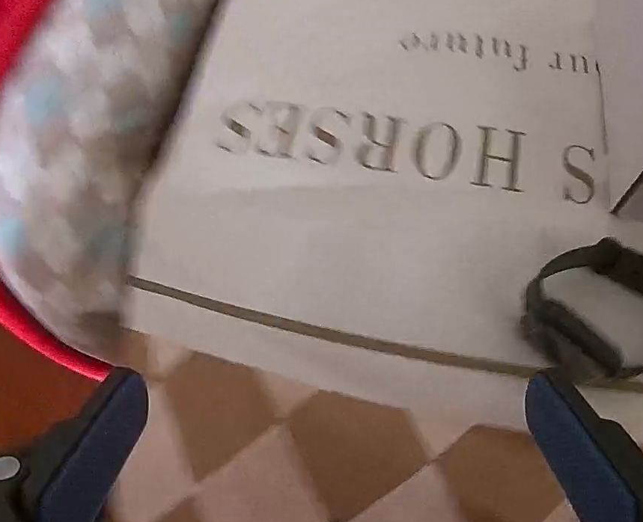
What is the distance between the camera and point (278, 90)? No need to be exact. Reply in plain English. Approximately 0.22 m.
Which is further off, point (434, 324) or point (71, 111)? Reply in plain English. Point (71, 111), I'd say.
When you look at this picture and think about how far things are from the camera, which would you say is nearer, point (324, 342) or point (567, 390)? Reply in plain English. Point (567, 390) is in front.
